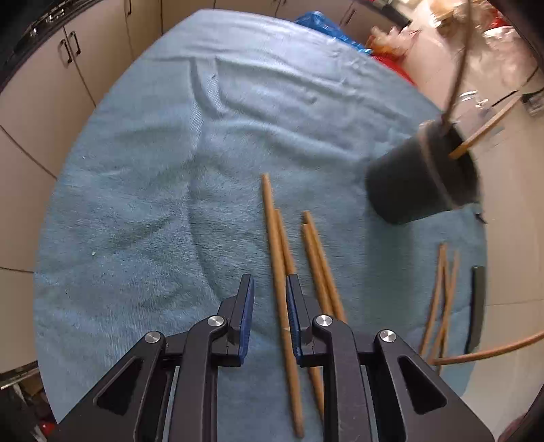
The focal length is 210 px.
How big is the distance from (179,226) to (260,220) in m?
0.060

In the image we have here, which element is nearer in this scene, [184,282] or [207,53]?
[184,282]

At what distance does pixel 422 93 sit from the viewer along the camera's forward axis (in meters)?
0.334

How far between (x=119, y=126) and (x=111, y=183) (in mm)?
61

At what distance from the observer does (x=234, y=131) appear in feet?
0.553

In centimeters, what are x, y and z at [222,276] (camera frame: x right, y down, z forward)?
(-3.3, 3.4, 13.9)

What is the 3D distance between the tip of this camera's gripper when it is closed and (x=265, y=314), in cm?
3.0

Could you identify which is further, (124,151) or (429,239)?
(429,239)

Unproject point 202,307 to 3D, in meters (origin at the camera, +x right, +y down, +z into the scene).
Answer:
(-0.046, 0.055, 0.131)

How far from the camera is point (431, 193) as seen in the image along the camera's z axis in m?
0.125

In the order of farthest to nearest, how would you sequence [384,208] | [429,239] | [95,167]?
1. [429,239]
2. [384,208]
3. [95,167]

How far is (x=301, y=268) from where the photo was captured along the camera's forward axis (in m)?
0.155

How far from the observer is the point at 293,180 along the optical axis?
17.1cm

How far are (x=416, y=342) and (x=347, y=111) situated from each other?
288 mm

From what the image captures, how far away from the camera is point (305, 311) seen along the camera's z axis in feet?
0.278

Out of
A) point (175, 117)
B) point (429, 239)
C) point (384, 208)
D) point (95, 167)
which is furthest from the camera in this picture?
point (429, 239)

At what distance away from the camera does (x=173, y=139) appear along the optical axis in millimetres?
153

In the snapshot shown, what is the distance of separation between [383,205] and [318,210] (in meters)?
0.067

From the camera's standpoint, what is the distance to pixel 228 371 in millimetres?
123

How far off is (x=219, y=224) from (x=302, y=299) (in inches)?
3.26

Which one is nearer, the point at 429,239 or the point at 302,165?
the point at 302,165

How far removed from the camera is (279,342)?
138 millimetres

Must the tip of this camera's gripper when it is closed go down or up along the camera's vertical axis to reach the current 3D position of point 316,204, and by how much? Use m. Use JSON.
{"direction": "up", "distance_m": 0.054}

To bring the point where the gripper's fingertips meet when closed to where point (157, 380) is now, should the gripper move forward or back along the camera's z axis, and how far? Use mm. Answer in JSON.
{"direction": "back", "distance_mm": 82}

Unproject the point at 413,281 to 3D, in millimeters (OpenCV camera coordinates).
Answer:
(157, 60, 184)

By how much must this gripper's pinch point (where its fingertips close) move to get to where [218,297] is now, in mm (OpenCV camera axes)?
(-35, 14, 5)

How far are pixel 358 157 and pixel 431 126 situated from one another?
0.094m
